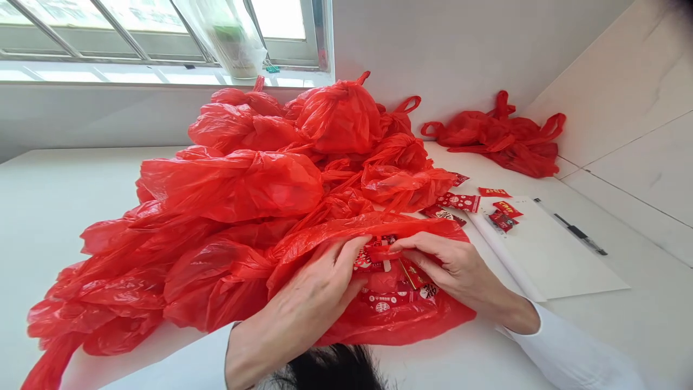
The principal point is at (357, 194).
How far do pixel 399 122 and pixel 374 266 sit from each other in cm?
37.3

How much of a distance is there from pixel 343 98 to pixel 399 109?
19.4 centimetres

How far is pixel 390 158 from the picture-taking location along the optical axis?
34.1 cm

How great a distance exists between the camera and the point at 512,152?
43.2 cm

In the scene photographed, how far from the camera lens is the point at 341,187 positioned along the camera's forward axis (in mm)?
286

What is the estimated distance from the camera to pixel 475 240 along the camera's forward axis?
11.28 inches

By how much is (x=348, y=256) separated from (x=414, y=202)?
19.1 cm

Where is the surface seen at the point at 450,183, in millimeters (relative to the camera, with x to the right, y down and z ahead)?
(173, -28, 317)

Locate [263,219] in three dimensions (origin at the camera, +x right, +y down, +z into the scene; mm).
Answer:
(-133, 47, 242)

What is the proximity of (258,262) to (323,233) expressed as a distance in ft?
0.237

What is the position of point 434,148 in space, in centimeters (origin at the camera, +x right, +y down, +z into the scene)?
(22.9, -18.3, 51.0)

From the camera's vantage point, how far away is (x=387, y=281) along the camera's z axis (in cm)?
22.9

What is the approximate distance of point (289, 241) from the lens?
0.191 m

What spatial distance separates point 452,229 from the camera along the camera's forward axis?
22.8cm

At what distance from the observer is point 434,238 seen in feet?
0.607

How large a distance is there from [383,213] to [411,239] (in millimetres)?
83

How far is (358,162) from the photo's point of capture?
13.30 inches

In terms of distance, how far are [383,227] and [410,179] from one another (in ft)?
0.368
